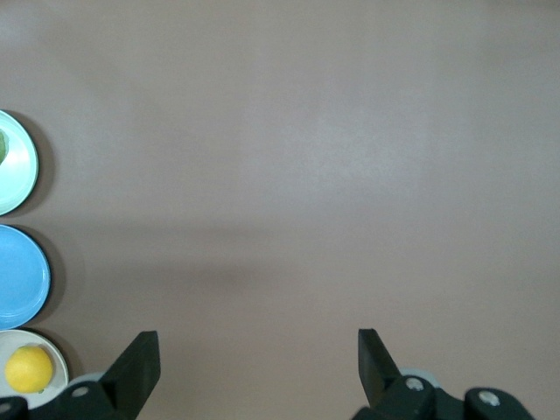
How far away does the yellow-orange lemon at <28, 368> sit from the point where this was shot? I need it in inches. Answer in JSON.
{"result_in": 23.9}
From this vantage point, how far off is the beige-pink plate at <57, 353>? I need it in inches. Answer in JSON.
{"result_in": 24.8}
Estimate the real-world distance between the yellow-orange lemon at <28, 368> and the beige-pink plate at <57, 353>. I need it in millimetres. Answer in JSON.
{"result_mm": 47}
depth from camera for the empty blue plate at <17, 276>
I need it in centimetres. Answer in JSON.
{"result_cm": 62.9}
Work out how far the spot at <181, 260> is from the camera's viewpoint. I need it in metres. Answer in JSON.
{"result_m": 0.635}
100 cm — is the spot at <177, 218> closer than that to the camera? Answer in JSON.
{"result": true}
